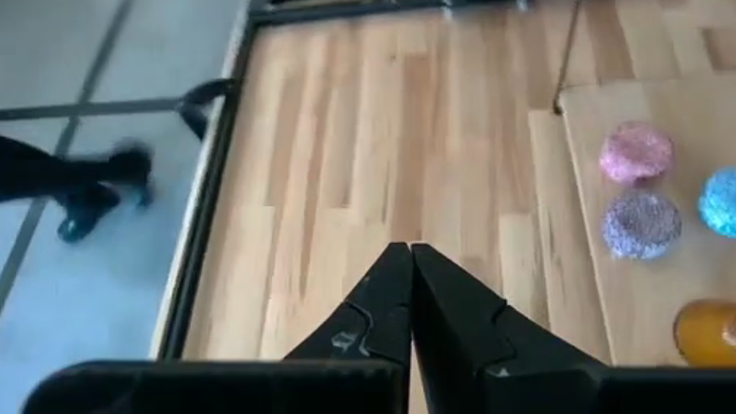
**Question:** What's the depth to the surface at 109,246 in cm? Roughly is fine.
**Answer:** 176 centimetres

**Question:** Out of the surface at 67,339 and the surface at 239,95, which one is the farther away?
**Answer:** the surface at 67,339

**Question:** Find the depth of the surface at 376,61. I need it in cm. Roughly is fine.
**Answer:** 69 centimetres

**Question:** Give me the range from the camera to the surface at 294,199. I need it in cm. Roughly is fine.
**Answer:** 62 centimetres

